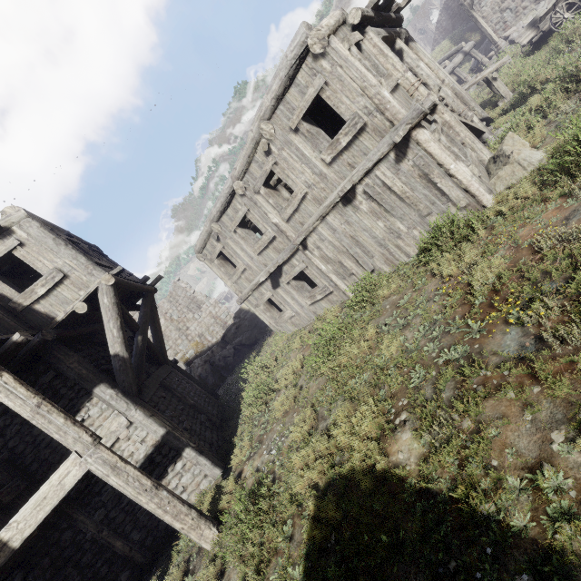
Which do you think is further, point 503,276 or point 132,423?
point 132,423

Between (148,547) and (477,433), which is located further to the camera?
(148,547)

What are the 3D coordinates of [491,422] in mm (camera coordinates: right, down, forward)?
(2186, 1436, 3158)

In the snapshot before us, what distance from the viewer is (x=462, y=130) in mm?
7629

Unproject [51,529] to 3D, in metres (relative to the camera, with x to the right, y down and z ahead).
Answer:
(-5.81, 5.81, 7.05)

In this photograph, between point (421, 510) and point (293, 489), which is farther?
point (293, 489)

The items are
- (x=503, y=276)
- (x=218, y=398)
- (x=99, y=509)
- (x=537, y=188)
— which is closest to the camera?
(x=503, y=276)

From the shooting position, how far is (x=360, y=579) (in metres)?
2.97

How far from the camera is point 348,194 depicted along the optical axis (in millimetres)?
7809

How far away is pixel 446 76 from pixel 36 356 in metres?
15.7

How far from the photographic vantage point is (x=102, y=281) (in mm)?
7680

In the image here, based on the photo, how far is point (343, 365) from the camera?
21.9 feet

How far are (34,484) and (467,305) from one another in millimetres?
10339

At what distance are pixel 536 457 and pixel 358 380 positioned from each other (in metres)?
3.25

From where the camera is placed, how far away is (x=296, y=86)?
685 cm

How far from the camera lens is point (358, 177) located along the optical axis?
7316mm

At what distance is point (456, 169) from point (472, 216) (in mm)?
1119

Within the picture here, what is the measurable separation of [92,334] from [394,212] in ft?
33.9

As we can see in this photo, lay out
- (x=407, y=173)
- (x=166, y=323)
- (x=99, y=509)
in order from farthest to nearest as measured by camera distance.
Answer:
(x=166, y=323)
(x=99, y=509)
(x=407, y=173)

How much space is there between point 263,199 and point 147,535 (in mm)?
9835

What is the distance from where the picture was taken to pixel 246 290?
1234 centimetres

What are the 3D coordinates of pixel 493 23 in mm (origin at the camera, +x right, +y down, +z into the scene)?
(15398, -20290, 22047)

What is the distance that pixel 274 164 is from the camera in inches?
326
